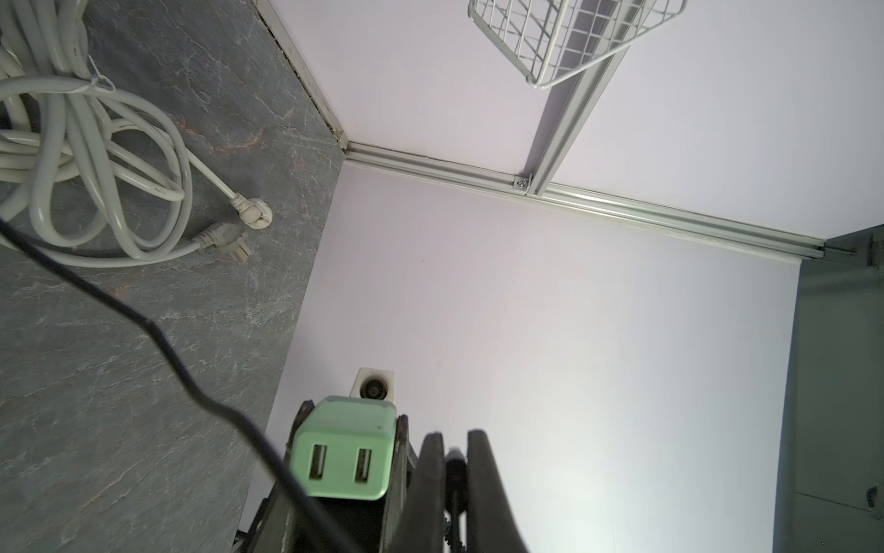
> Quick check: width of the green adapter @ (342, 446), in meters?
0.039 m
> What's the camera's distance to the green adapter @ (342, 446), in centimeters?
12.3 cm
